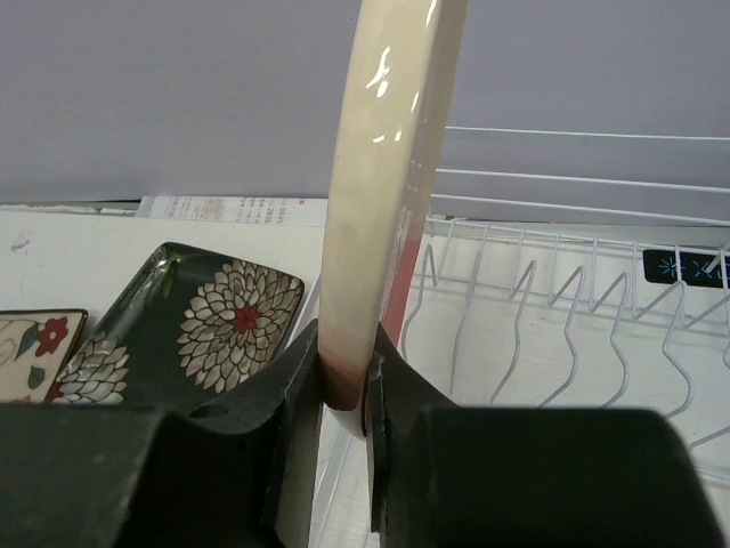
What distance is point <587, 160> from the camera at?
365mm

Is distance camera to point <484, 167> smaller than 900mm?
yes

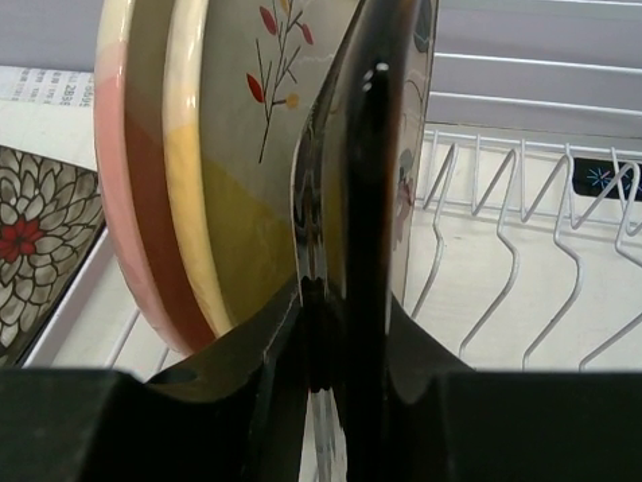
What distance is point <544, 82> from the camera at?
356mm

Is distance camera to point <568, 247> smaller than 200mm?
no

